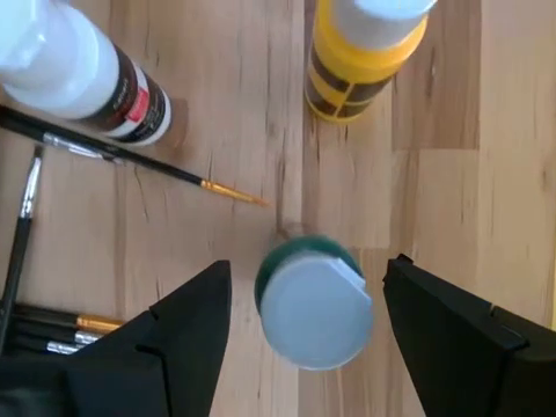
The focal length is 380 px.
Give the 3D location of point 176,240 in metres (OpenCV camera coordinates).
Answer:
(-0.051, 0.016, 0.188)

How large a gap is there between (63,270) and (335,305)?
15.2 centimetres

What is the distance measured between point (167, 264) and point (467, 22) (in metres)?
0.19

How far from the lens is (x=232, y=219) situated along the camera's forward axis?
7.40 inches

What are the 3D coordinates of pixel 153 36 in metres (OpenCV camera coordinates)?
(-0.063, -0.087, 0.189)

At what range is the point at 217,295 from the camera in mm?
84

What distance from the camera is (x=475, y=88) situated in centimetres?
18.6

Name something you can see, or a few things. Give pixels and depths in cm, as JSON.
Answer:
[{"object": "white bottle", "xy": [64, 70], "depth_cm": 10.6}, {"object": "thin brush", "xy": [133, 163], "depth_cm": 18.9}, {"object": "pale cap", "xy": [314, 312], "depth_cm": 10.2}, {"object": "yellow-bodied bottle", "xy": [358, 63], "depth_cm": 11.4}]

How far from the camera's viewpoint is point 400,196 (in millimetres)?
186

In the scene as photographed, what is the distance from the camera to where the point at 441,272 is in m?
0.19

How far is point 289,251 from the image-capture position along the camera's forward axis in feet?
0.36

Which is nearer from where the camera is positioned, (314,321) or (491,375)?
(491,375)

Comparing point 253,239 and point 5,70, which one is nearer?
point 5,70

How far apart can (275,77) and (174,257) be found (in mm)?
104

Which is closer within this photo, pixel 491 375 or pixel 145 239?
pixel 491 375

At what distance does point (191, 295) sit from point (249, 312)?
4.50 inches

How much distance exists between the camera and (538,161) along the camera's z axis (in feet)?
0.61

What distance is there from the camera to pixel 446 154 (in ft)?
0.61
